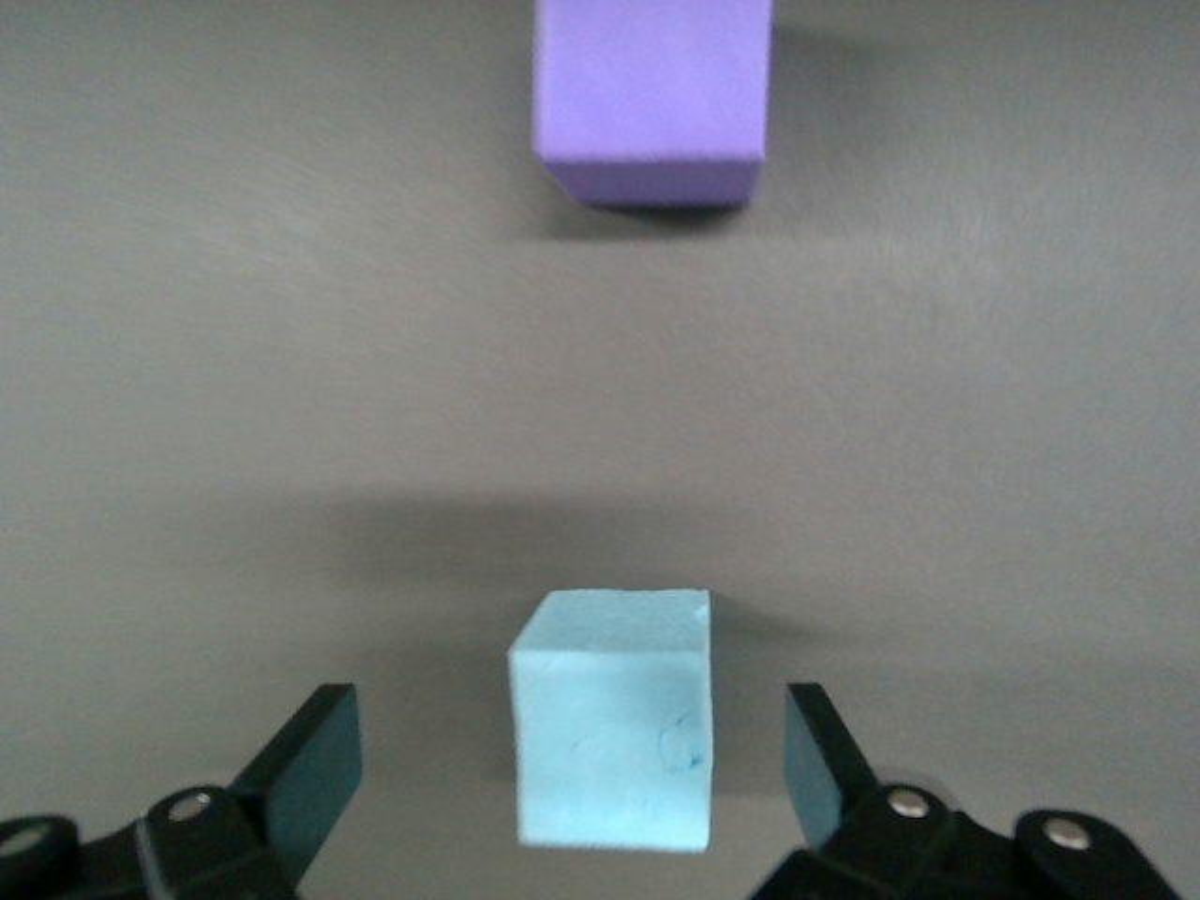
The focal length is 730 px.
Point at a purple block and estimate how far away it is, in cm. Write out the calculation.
Position in the image: (655, 100)
Endpoints: (533, 105), (767, 105)
Size in the image = 767 - 533 = 234 px
Actual size ≈ 6.2 cm
Distance from the camera = focal length * actual size / size in the image = 730 * 6.2 / 234 = 19.3 cm
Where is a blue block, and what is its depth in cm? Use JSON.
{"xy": [615, 717], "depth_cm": 19.5}
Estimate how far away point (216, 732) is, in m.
0.29
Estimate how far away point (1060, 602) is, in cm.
24.8
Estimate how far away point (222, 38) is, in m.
0.26
